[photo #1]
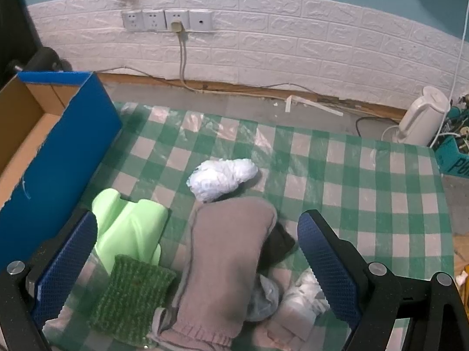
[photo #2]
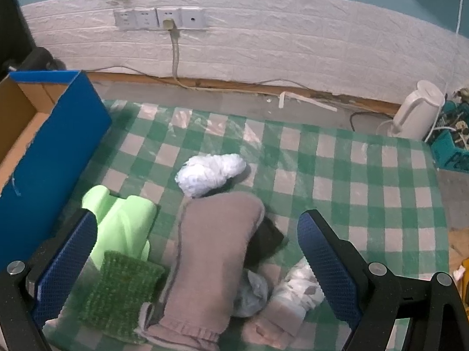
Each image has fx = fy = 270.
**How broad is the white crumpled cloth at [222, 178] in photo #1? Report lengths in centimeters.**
4.8

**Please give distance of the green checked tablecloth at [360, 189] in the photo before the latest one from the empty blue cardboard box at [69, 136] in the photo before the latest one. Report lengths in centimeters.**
41.6

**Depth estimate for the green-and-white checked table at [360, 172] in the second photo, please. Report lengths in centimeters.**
35.7

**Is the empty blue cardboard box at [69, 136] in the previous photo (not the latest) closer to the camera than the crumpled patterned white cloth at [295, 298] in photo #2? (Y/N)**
N

